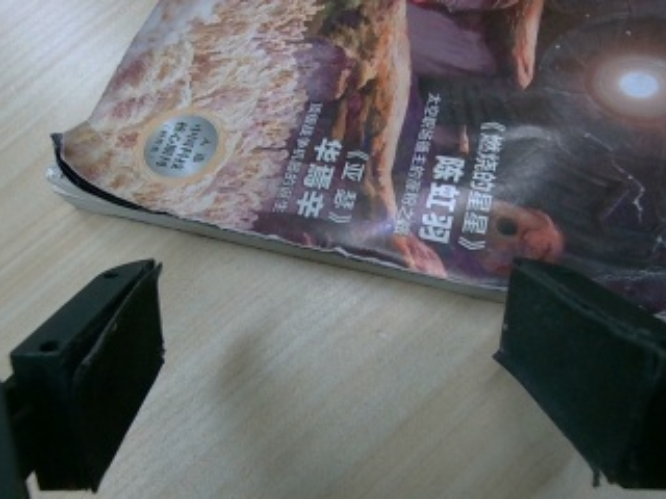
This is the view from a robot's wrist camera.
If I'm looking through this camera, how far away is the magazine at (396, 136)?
130 millimeters
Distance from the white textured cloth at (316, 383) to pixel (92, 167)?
I can't answer that: there isn't a white textured cloth in the photo.
